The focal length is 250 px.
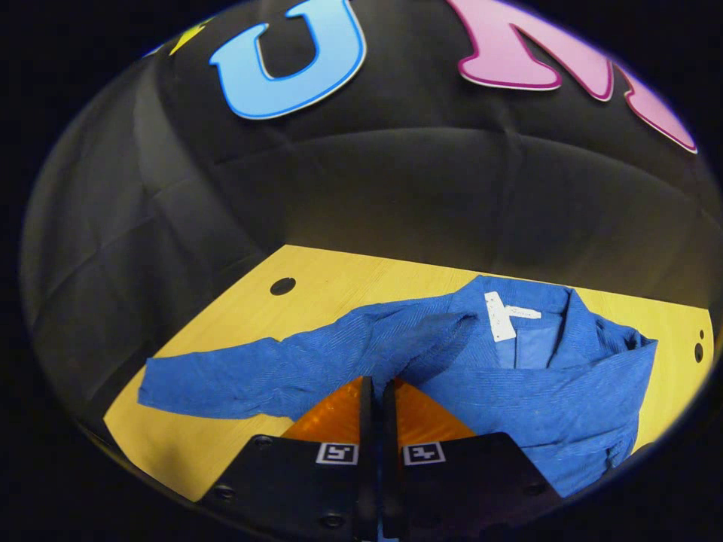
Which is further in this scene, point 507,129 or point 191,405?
point 191,405

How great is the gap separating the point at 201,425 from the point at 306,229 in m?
0.443

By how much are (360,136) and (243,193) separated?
12.03 inches

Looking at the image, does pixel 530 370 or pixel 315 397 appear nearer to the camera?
pixel 530 370

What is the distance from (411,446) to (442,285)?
12.58 inches

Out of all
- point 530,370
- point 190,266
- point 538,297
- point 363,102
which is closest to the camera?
point 530,370

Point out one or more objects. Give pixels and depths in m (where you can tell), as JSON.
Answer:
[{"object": "yellow table", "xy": [340, 282], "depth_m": 0.408}, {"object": "folded sleeve", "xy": [442, 334]}, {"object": "blue jacket", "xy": [551, 391], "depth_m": 0.148}, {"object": "white neck label", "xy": [497, 316], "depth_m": 0.265}]

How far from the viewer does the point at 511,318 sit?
25.8 centimetres

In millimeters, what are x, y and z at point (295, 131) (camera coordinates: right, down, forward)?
(-104, -244, 303)

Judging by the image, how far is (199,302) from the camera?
666 mm

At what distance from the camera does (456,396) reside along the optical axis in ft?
0.570

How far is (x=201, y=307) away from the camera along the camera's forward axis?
68.1 cm

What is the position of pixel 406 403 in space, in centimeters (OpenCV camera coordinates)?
(2.1, 7.2, 9.9)

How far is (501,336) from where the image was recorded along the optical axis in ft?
0.787

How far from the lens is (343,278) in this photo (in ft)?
1.369

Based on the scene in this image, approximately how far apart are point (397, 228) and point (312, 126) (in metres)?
0.228

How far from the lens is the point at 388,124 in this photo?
0.248 metres

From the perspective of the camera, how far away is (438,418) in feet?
0.265
